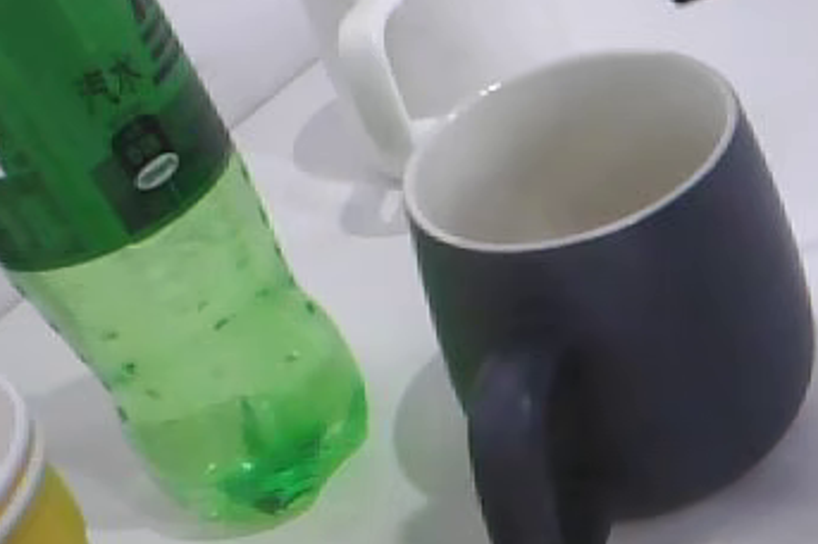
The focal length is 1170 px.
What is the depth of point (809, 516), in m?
0.27
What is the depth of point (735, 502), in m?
0.28
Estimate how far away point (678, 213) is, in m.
0.24
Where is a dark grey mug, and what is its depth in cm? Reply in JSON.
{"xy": [609, 256], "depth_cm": 23.3}
